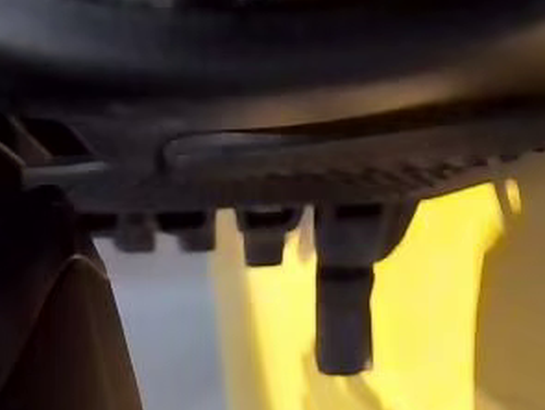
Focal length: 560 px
Query: What's the z-distance of pixel [359, 294] from the camera? A rough figure will do.
Result: Its depth is about 120 mm.
Query: What's the camera depth reading for pixel [472, 30]? A rough figure will do.
Result: 59 mm from the camera.
Query: what is distance of pixel [145, 102] to the camera
A rough figure will do.
Result: About 57 mm.
